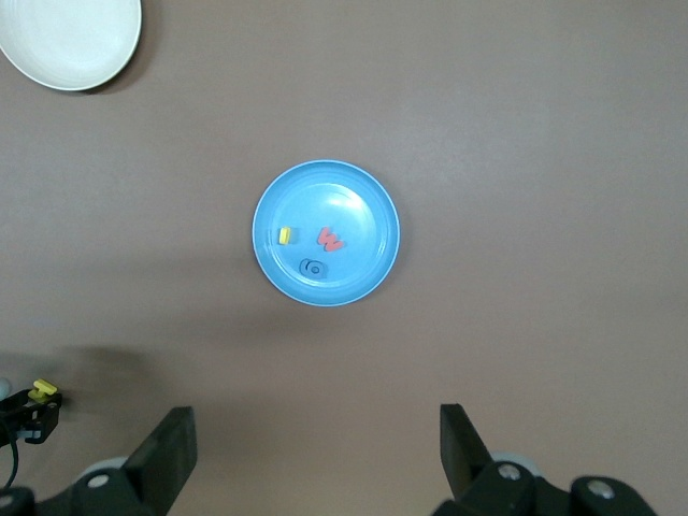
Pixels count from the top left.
how far ahead of the gripper tips is the blue plate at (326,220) along its axis
Answer in cm.
Answer:
About 41.9 cm
